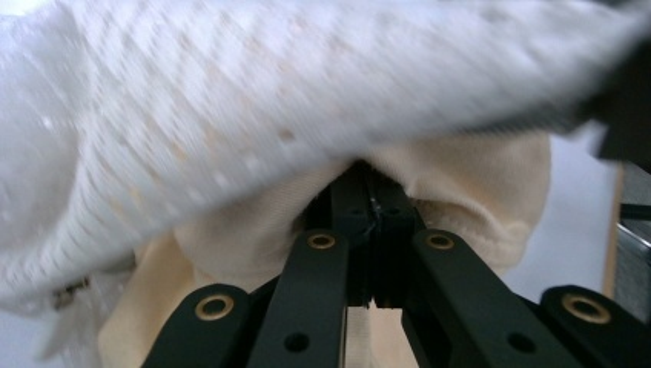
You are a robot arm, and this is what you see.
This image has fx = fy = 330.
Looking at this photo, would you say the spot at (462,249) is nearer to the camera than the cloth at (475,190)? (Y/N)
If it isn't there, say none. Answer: Y
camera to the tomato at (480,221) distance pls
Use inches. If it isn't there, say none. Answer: none
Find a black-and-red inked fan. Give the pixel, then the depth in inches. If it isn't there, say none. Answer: none
